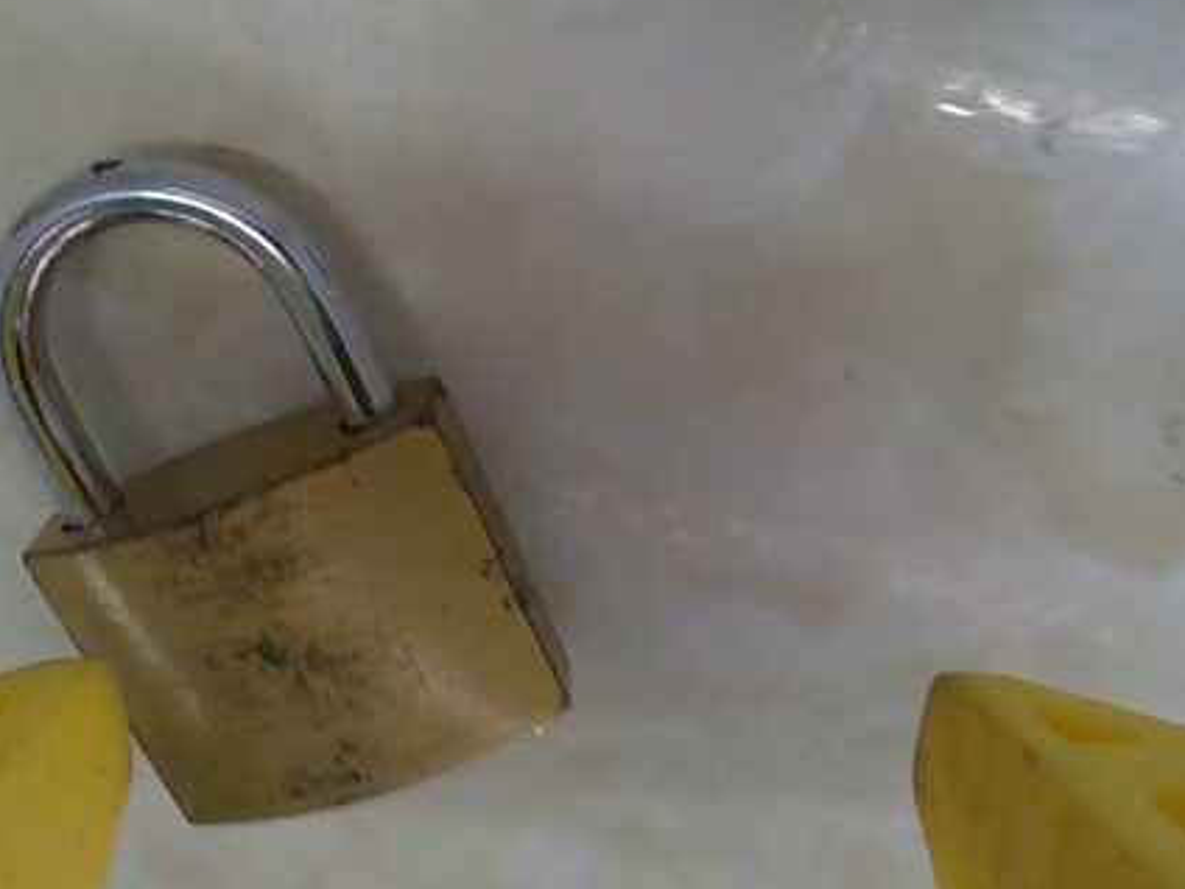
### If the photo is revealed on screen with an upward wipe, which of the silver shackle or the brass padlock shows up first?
the brass padlock

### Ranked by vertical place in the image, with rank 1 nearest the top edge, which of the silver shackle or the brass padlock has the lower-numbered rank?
the silver shackle

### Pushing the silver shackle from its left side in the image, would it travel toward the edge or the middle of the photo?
the middle

